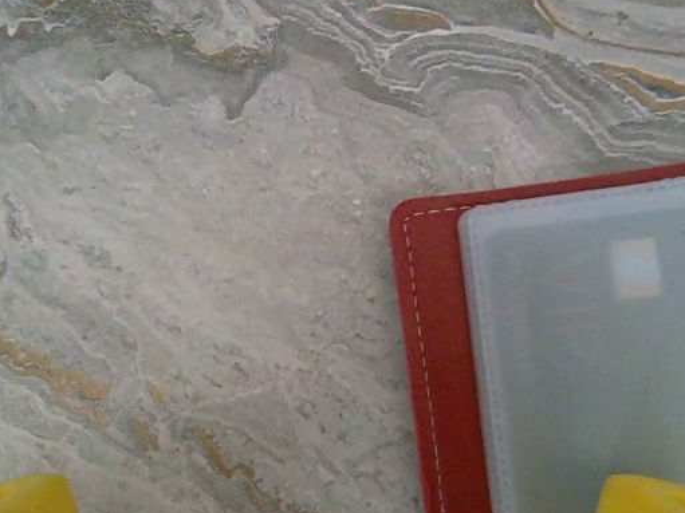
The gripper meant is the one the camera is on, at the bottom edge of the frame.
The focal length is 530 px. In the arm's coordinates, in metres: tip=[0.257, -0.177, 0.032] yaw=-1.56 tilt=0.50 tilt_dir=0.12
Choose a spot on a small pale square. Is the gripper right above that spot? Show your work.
Small pale square: at (636, 267)
Going straight down, the gripper lands at: (339, 477)
Gap right in the image ≈ 0.059 m
Gap up in the image ≈ 0.043 m
Image right, in the arm's axes = (cos(yaw), sin(yaw)) = (cos(-1.56), sin(-1.56)) = (0.011, -1.000)
Image up, in the arm's axes = (-sin(yaw), cos(yaw)) = (1.000, 0.011)
Move = gap right × image right + gap up × image up = 0.059 × (0.011, -1.000) + 0.043 × (1.000, 0.011) = (0.044, -0.059) m
Goal = tip + move = (0.257, -0.177) + (0.044, -0.059) = (0.301, -0.236) m
Length of the move = √(0.044² + (-0.059)²) = 0.074 m
Lined up (within 0.02 m)? 0.074 ≥ 0.02, so no
